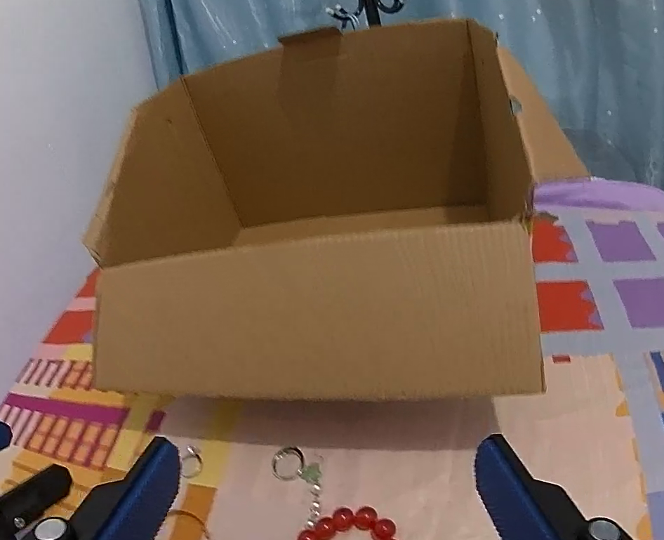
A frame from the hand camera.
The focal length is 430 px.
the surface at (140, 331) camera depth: 27.9 cm
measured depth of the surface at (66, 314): 50.8 cm
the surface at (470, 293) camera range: 22.0 cm
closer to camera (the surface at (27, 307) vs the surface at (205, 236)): the surface at (205, 236)
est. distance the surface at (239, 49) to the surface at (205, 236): 103.4 cm
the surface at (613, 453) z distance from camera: 21.4 cm
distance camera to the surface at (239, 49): 123.3 cm
